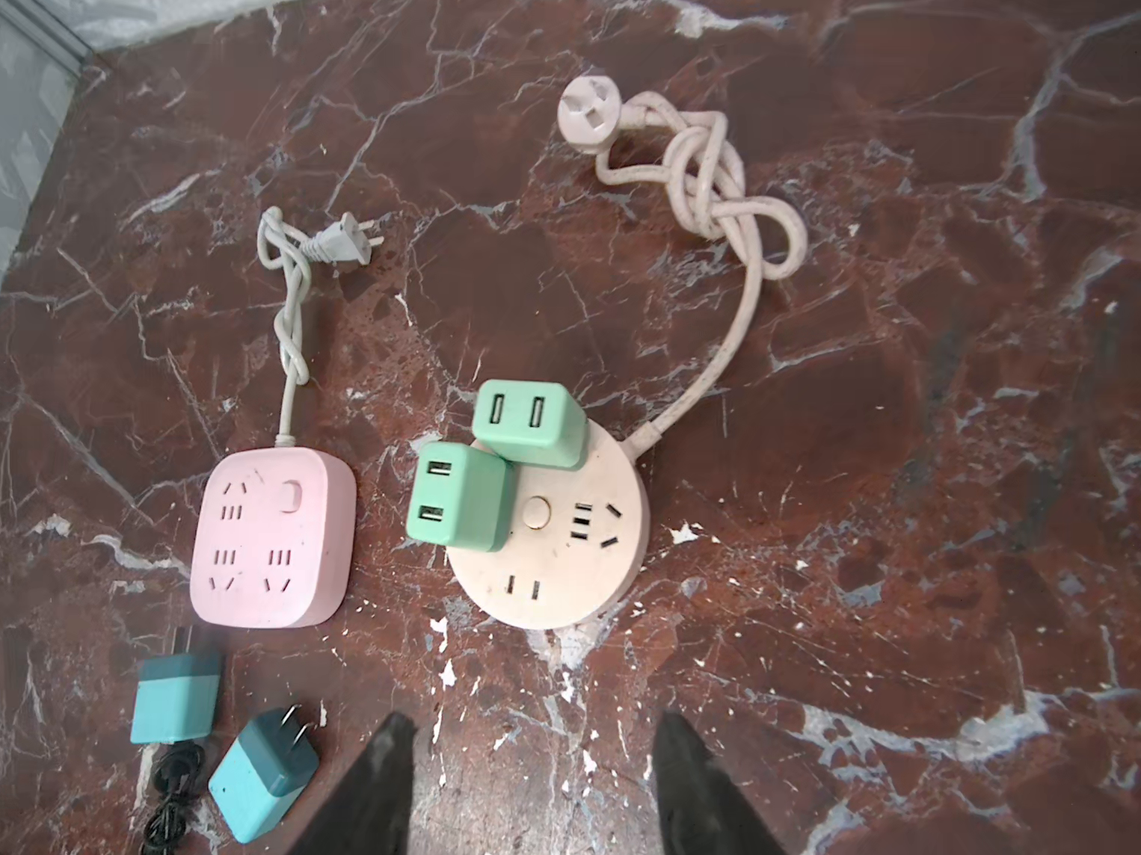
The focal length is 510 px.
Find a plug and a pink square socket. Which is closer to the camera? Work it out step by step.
Plug: pixel (527, 423), depth ≈ 20.7 cm
Pink square socket: pixel (278, 504), depth ≈ 29.4 cm
Depths: 20.7 < 29.4
Closer: plug
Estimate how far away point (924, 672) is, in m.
0.21
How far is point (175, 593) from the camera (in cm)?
35.1
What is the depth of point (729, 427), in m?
0.25
